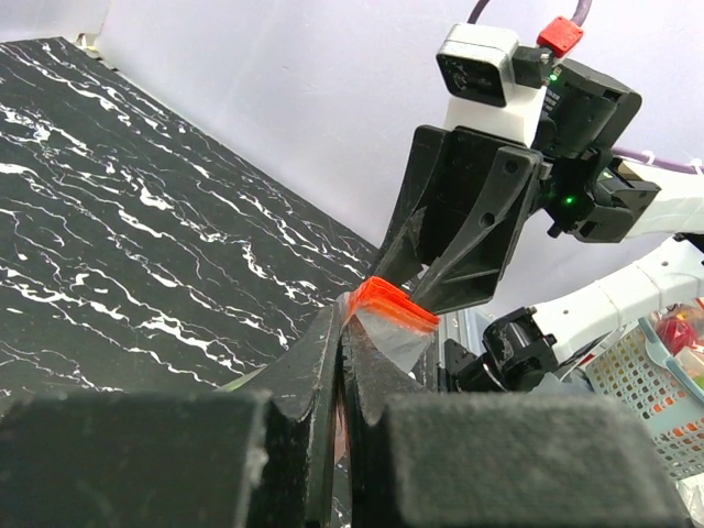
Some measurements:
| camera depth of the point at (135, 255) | 44.4 centimeters |
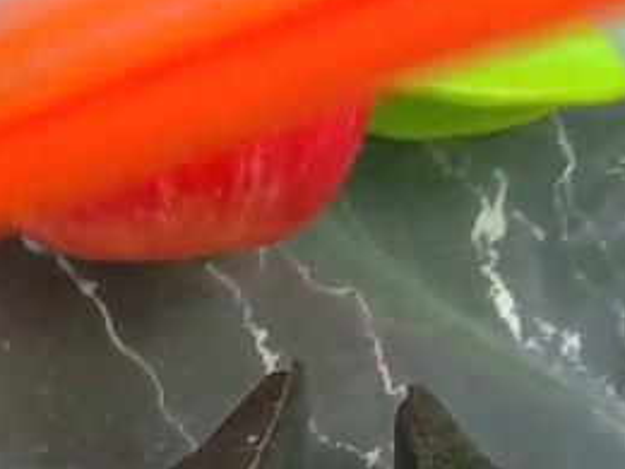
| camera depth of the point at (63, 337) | 19.7 centimeters |
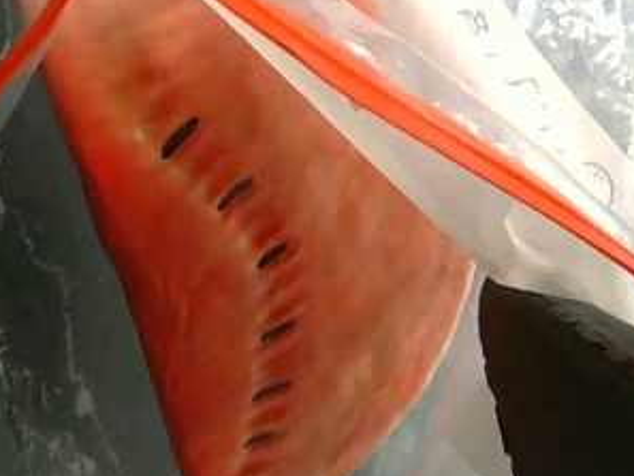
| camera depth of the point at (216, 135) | 11.8 centimeters |
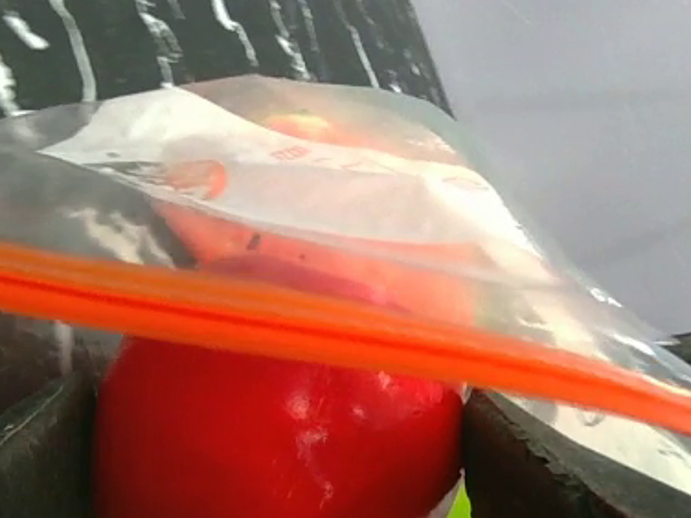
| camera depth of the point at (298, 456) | 11.6 centimeters |
